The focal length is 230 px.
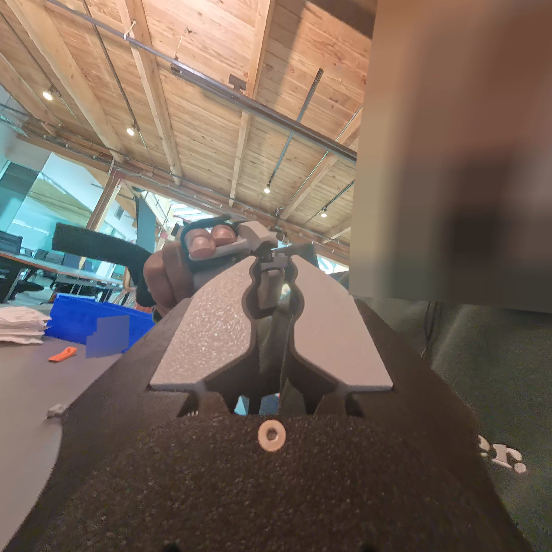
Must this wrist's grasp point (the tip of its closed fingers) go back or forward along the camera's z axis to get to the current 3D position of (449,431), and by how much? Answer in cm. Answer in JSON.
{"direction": "back", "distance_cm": 9.0}

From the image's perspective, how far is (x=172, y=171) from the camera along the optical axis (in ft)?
15.200

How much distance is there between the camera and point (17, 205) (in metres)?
4.581

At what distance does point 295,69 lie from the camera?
2431mm

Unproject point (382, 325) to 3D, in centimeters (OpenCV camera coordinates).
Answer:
(3.8, 1.8, 8.3)

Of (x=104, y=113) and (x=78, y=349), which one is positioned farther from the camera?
(x=104, y=113)

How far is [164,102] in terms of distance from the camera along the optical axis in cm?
333.9

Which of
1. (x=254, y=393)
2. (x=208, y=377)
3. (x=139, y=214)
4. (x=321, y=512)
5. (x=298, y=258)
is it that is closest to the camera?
(x=321, y=512)

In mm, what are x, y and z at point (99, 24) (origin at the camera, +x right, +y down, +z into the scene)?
(-1695, -2413, 2218)

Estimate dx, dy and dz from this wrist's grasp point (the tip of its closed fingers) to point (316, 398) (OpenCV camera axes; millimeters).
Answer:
(14, 47, -72)

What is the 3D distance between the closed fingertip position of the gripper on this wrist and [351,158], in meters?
3.086

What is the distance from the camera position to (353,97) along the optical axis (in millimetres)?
2541

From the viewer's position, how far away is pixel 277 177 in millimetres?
4280

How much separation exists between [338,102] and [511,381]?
3.267 meters

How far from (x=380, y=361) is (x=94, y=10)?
4.217 meters

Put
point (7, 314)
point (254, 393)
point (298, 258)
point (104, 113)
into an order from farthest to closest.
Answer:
point (104, 113) > point (7, 314) > point (254, 393) > point (298, 258)

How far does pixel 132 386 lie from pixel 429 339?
24.7 cm

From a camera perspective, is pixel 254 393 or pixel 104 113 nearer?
pixel 254 393

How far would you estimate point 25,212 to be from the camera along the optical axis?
4.668 meters

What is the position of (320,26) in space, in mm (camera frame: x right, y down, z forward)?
(394, -2203, 2040)

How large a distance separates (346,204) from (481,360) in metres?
4.700

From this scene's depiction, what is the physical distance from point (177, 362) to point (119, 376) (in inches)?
0.59

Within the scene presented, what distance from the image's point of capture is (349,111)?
269.8cm

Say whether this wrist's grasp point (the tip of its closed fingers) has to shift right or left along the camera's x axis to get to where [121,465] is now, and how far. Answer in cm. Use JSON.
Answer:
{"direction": "left", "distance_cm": 2.8}

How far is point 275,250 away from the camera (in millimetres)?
273

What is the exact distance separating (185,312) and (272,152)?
4128 mm

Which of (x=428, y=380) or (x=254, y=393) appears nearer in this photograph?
(x=428, y=380)
